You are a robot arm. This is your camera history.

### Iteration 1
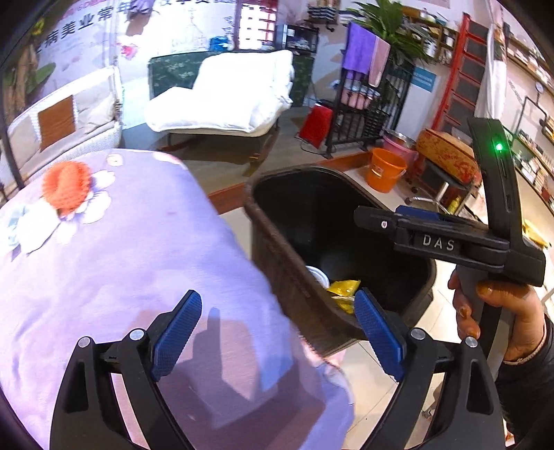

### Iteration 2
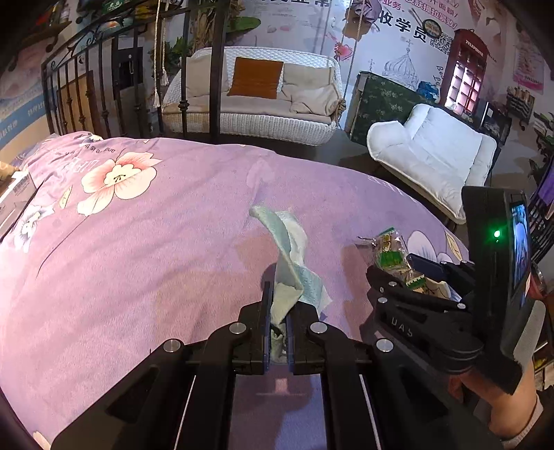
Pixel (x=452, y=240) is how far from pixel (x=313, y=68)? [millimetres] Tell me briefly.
Estimated: 1506 millimeters.
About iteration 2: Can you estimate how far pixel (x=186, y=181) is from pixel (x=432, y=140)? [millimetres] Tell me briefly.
They're about 1699 millimeters apart.
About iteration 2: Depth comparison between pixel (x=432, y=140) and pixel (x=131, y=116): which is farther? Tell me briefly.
I'd go with pixel (x=432, y=140).
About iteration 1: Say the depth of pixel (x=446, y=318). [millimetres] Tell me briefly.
Maybe 781 millimeters.
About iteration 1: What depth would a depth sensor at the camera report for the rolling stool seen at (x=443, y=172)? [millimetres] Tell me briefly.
Estimated at 1043 millimeters.
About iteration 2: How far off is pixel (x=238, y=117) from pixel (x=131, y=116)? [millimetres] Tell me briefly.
~586 millimeters
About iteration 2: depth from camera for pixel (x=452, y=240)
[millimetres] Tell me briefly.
Approximately 246 millimeters.
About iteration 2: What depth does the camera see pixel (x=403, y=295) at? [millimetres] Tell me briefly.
I'd estimate 129 millimeters.
